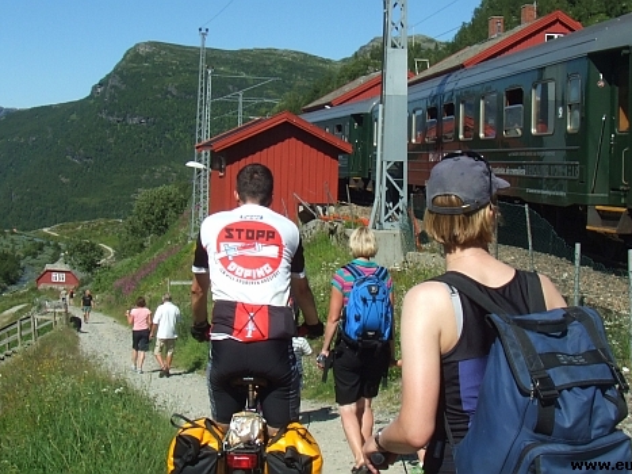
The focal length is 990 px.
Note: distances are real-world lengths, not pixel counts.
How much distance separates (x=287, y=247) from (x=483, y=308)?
2053mm

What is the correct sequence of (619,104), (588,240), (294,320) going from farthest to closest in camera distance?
(588,240), (619,104), (294,320)

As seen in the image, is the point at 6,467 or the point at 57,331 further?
the point at 57,331

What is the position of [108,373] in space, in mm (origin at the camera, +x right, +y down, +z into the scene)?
(-2417, 1588, 11417)

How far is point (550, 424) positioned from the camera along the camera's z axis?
2631 millimetres

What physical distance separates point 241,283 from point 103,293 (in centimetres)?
4589

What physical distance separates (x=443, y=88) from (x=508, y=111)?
15.3ft

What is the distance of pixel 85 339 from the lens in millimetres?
26502

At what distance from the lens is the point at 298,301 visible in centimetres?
511

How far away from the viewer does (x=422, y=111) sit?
23550mm

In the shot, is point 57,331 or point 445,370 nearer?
point 445,370

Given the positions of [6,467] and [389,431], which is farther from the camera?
[6,467]

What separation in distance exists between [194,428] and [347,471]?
3.13 metres

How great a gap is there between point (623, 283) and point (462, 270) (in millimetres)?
10217

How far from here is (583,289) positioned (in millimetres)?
12464

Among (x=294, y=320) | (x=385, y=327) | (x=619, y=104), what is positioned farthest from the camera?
(x=619, y=104)

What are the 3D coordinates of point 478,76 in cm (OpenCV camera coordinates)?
(316, -312, 1932)

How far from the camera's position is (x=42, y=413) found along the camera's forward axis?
8370mm

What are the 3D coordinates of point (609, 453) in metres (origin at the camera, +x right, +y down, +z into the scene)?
(0.79, 0.58, 2.68)

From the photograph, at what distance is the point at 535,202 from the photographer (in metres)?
16.7

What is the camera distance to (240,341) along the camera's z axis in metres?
4.77

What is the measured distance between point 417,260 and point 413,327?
13.5 metres

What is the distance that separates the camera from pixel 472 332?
117 inches
